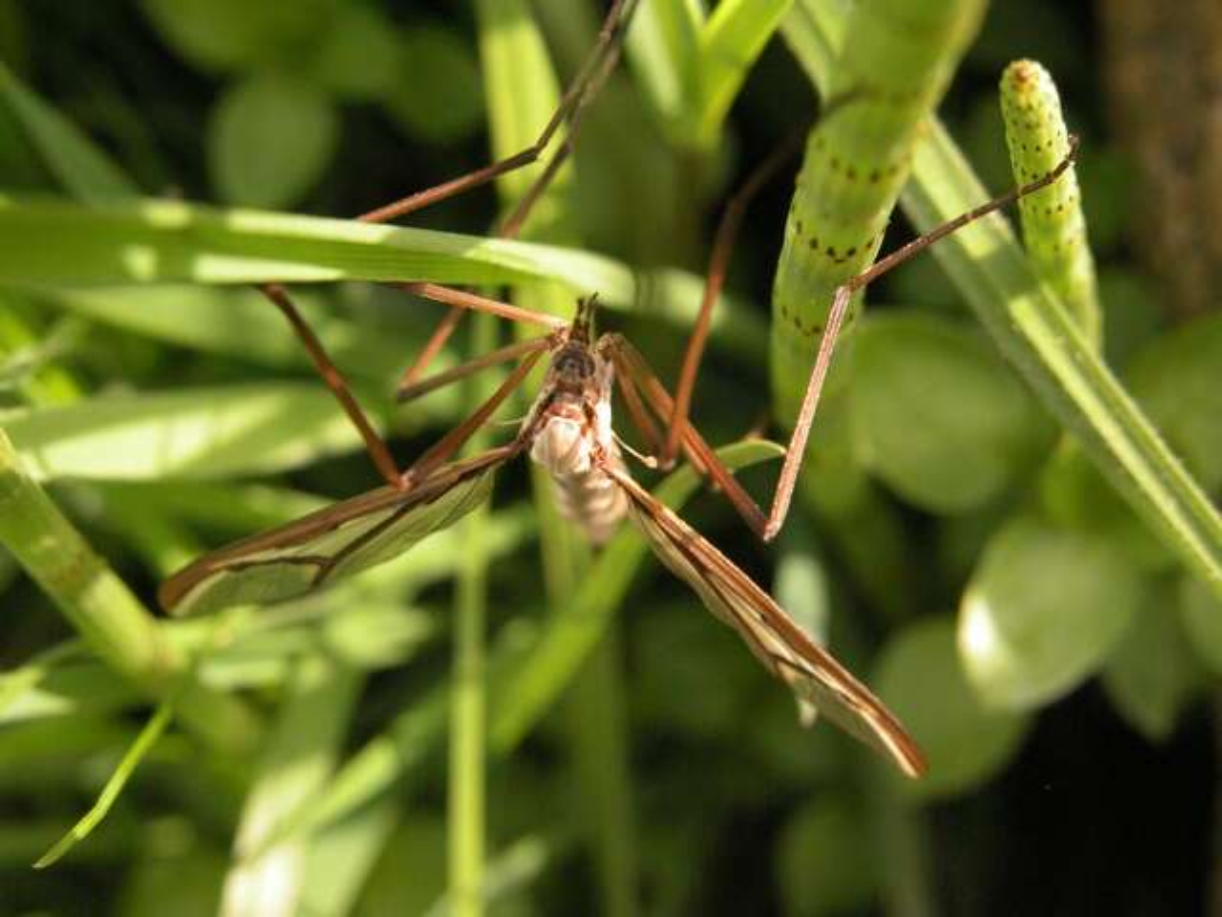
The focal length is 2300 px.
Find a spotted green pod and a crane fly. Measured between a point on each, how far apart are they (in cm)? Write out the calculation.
Spotted green pod: pixel (1054, 199), depth ≈ 12.7 cm
Crane fly: pixel (579, 493), depth ≈ 14.0 cm
Gap in the image plane ≈ 3.1 cm
Depth gap = 14.0 − 12.7 = 1.3 cm
Straight-line distance = √(gap in the image plane² + depth gap²) = √(3.1² + 1.3²) = 3.4 cm
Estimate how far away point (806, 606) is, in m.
0.151
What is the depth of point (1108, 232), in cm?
16.4
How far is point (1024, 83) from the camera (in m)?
0.120
